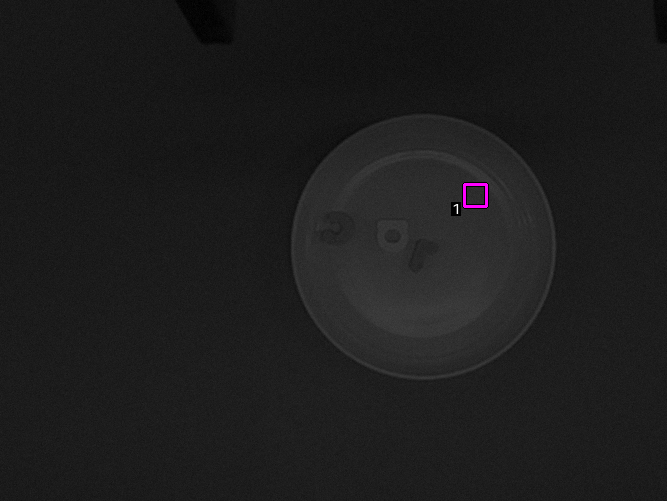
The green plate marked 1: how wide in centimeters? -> 19.9 cm
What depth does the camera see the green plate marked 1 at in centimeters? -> 54.5 cm
